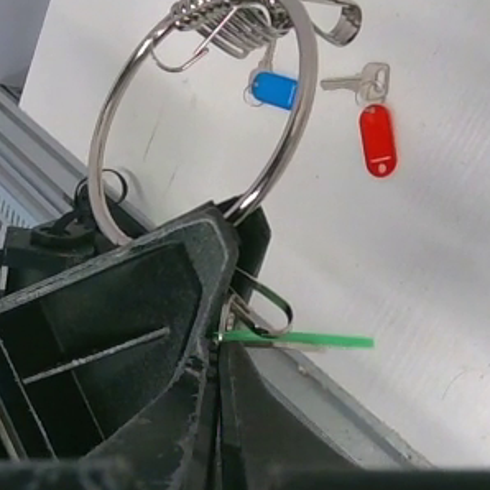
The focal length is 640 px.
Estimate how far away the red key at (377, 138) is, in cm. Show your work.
Real size ≈ 4.8 cm
Edge pixels: (371, 106), (385, 177)
Apparent size = √((385 − 371)² + (177 − 106)²) = 72 px
Distance = focal length × real size ÷ apparent size = 640 × 4.8 ÷ 72 = 42.7 cm
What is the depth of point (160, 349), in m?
0.170
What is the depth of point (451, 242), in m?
0.406
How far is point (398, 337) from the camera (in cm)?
43.3
